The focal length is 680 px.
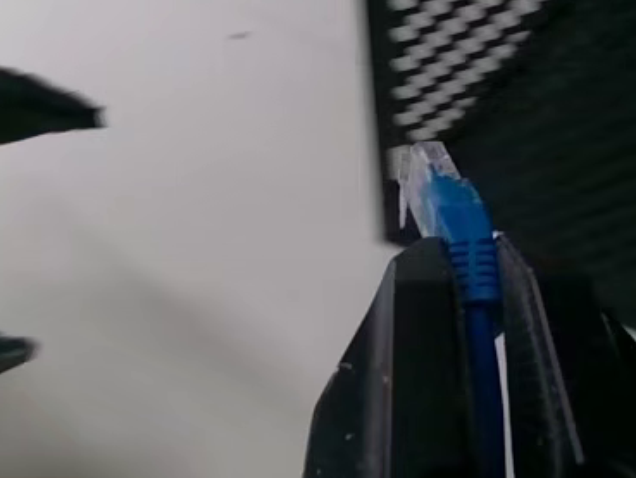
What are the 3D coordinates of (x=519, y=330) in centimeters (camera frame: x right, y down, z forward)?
(2.3, 1.0, 7.5)

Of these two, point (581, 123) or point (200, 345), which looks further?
point (200, 345)

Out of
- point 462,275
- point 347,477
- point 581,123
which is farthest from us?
point 581,123

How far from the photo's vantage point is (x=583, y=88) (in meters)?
0.18

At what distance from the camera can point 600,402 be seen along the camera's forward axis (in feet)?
0.20

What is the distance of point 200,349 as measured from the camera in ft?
0.82

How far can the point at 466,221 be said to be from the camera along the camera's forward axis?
3.91 inches

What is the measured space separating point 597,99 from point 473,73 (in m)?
0.04

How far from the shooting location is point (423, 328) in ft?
0.23

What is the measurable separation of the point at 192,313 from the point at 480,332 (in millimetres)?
190

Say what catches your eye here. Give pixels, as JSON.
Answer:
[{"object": "blue ethernet cable", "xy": [459, 235]}]

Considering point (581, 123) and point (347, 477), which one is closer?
point (347, 477)

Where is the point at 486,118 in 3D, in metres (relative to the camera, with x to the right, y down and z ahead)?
(0.053, -0.038, 0.210)

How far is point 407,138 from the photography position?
236mm

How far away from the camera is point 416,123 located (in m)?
0.23

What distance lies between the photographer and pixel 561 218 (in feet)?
0.72

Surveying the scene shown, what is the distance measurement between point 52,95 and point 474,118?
0.12 metres
